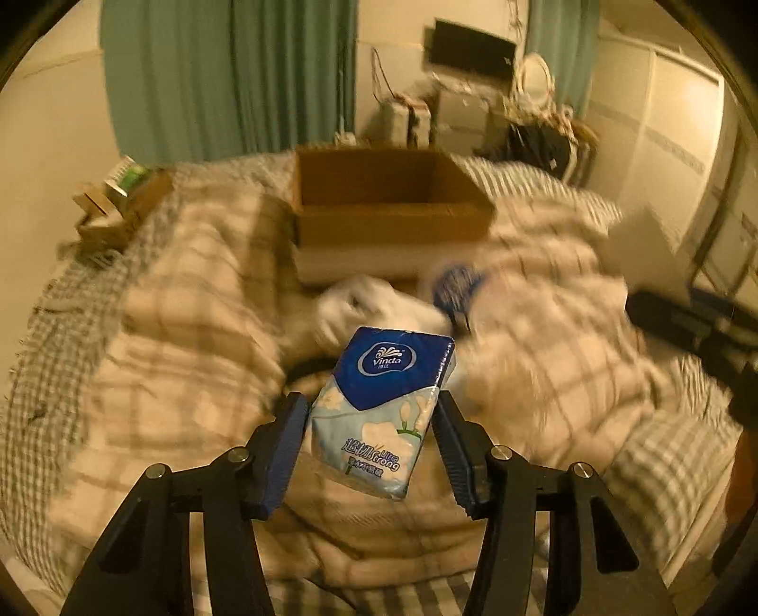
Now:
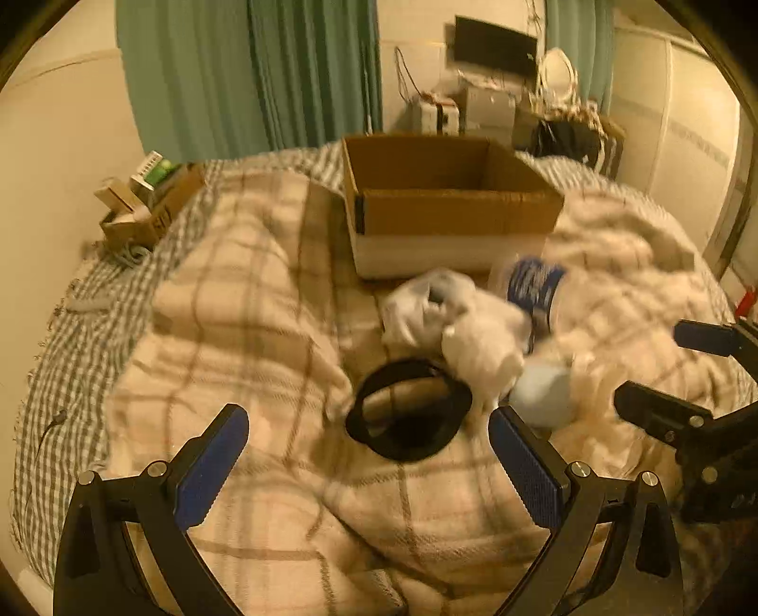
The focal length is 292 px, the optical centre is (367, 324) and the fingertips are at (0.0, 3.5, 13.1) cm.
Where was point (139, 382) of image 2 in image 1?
[112, 374]
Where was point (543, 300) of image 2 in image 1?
[462, 304]
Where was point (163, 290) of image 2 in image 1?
[132, 294]
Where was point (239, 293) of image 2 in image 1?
[194, 298]
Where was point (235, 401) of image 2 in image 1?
[190, 389]
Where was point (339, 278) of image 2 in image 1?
[284, 283]
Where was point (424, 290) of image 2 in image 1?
[346, 296]
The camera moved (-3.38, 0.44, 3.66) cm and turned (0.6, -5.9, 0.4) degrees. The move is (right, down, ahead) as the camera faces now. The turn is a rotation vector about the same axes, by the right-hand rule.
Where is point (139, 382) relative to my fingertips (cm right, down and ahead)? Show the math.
Match in image 1: (112, 374)
Lens distortion: too large to triangulate
Estimated depth: about 15.8 cm
Right of the camera: about -16.2 cm
Down from the camera: about 4.2 cm
Offset = (right, down, depth) - fingertips = (-16.2, 4.2, 15.8) - (0.0, 3.5, 13.1) = (-16.2, 0.7, 2.7) cm
Between the fingers? no
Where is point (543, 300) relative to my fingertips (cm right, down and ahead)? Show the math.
Match in image 1: (462, 304)
Lens distortion: too large to triangulate
Estimated depth: about 21.3 cm
Right of the camera: about 14.8 cm
Down from the camera: about -2.0 cm
Offset = (right, down, depth) - fingertips = (14.8, -2.0, 21.3) - (0.0, 3.5, 13.1) = (14.8, -5.5, 8.2) cm
Between the fingers? no
